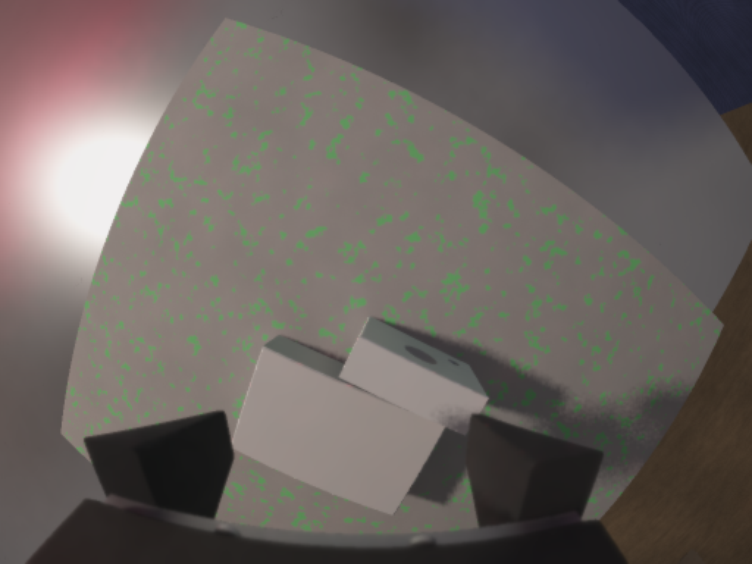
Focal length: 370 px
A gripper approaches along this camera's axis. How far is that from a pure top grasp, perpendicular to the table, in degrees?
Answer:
6°
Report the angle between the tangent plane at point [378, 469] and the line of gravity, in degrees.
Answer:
90°
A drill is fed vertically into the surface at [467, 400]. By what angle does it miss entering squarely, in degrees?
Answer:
1°
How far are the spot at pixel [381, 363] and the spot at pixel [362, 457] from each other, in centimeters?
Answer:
6 cm
